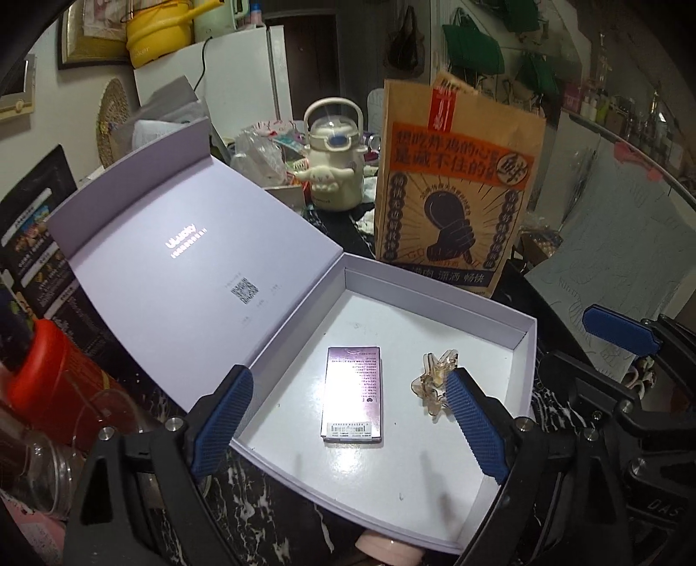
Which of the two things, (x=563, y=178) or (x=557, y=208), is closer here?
(x=563, y=178)

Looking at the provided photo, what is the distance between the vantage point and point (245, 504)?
6.52 inches

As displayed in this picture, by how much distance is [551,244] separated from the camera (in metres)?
1.183

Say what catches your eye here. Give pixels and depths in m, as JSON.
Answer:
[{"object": "small purple carton", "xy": [353, 394], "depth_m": 0.220}, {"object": "open box", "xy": [524, 344], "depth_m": 0.224}]

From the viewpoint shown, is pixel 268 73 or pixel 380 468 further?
pixel 268 73

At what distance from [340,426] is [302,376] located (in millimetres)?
68

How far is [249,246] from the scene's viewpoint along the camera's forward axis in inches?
9.57

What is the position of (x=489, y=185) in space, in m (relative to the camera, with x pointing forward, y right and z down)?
(0.206, 0.131, -0.101)

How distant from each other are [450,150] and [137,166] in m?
0.307

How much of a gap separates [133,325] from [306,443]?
0.178 m

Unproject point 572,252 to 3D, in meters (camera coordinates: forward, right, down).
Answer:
(0.564, 0.655, -0.123)

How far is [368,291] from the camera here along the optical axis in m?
0.311

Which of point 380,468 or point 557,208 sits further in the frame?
point 557,208

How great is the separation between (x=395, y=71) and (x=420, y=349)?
2492 millimetres

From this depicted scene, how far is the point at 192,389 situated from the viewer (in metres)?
0.170

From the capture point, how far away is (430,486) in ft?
0.568

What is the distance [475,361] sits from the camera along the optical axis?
25.1 centimetres

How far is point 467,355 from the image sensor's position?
25.6 centimetres
